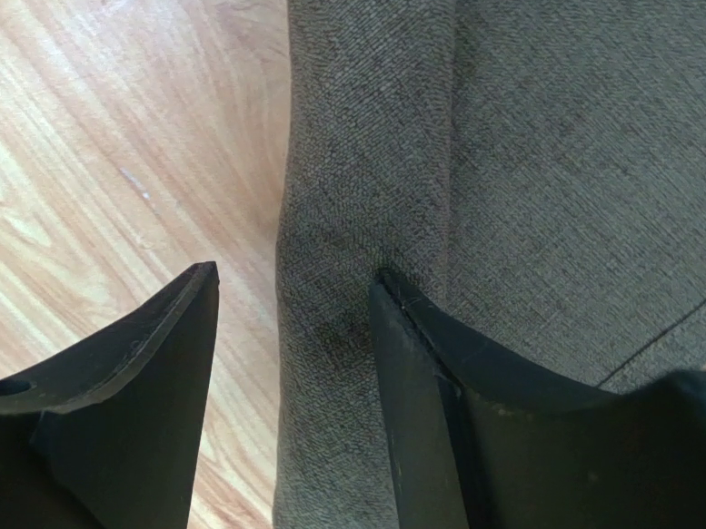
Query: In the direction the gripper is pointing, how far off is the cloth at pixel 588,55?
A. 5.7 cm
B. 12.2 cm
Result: A. 5.7 cm
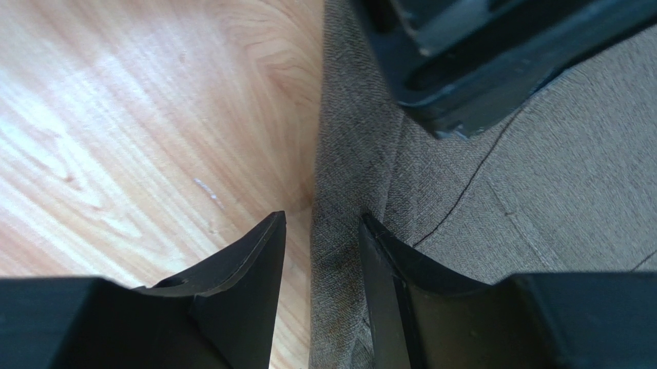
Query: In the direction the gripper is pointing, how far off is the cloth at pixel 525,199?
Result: 2.7 cm
